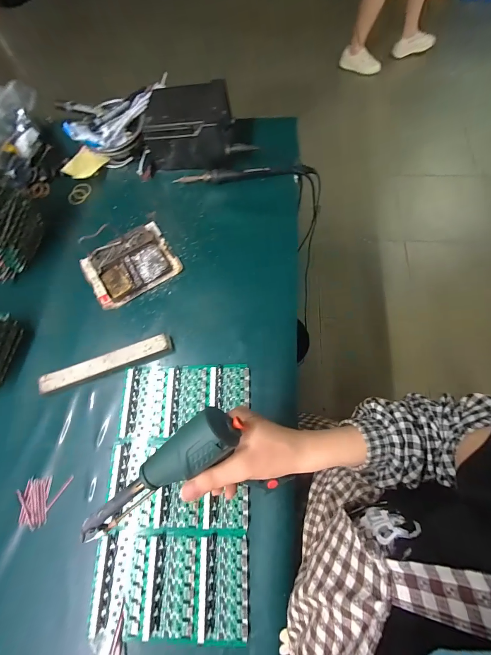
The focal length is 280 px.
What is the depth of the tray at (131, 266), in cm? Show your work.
Endpoints: (90, 286), (167, 243)
True size ≈ 15.1 cm
Size in the image = √((167 − 90)² + (286 − 243)²) = 88 px
Depth = focal length × true size ÷ size in the image = 280 × 15.1 ÷ 88 = 48.0 cm
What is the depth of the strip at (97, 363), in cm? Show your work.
Endpoints: (38, 387), (171, 340)
True size ≈ 21.5 cm
Size in the image = √((171 − 38)² + (387 − 340)²) = 141 px
Depth = focal length × true size ÷ size in the image = 280 × 21.5 ÷ 141 = 42.7 cm
